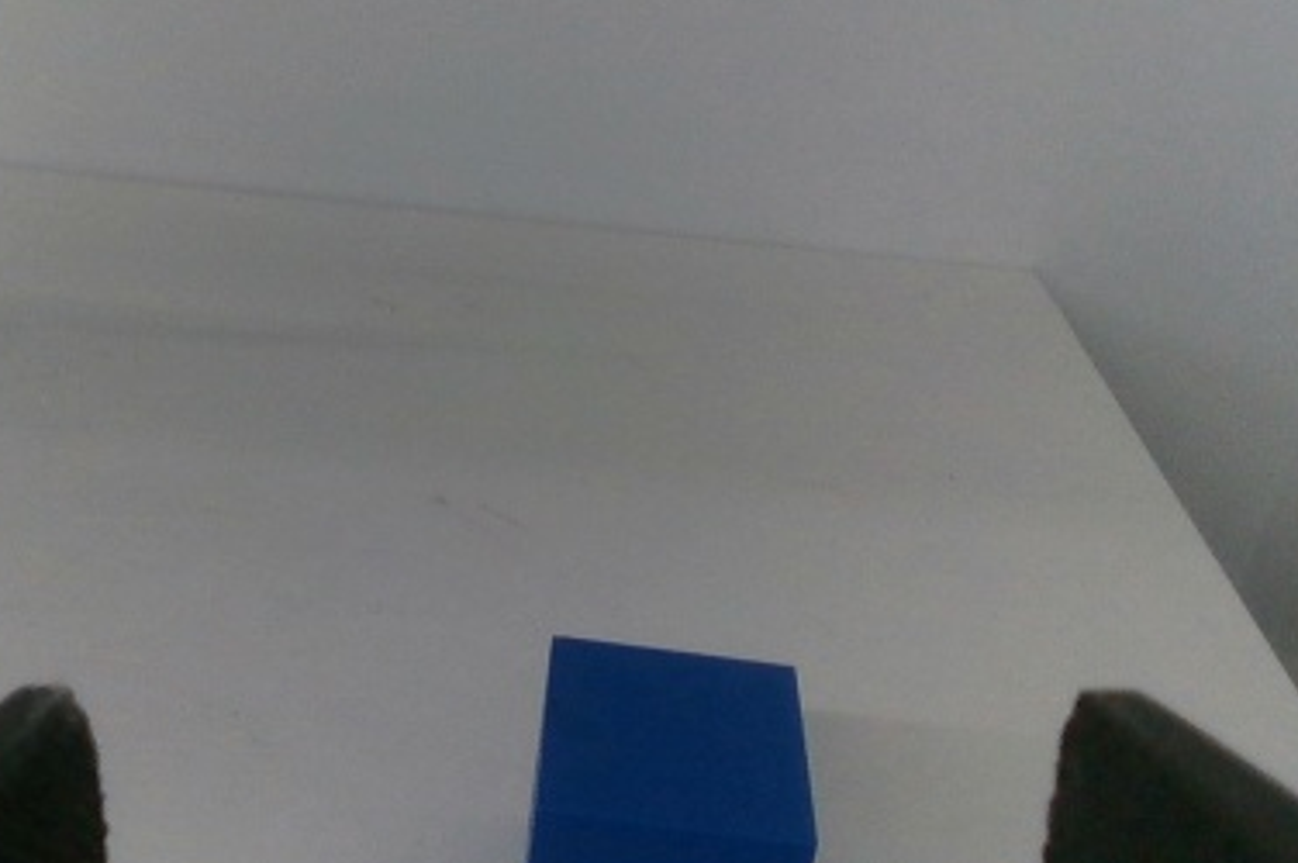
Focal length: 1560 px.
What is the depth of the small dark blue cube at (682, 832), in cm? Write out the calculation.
Actual span ≈ 4.7 cm
Edge pixels: (534, 815), (815, 848)
Span in the image = √((815 − 534)² + (848 − 815)²) = 283 px
Distance = focal length × actual span ÷ span in the image = 1560 × 4.7 ÷ 283 = 25.9 cm
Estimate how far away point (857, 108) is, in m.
0.625
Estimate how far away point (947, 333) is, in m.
0.584
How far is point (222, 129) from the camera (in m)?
0.644
